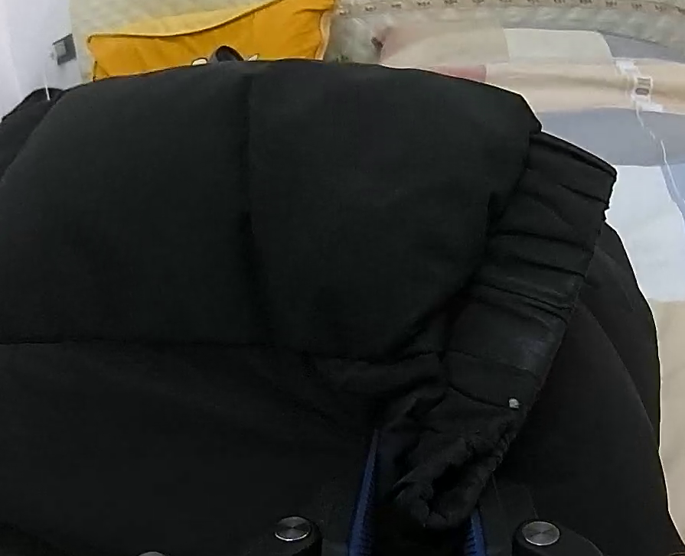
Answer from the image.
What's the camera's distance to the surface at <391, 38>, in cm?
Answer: 82.5
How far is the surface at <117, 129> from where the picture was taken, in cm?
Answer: 13.1
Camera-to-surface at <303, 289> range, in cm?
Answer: 10.6
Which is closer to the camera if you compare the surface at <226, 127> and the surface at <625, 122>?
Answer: surface at <226, 127>
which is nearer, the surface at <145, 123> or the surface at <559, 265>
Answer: surface at <559, 265>
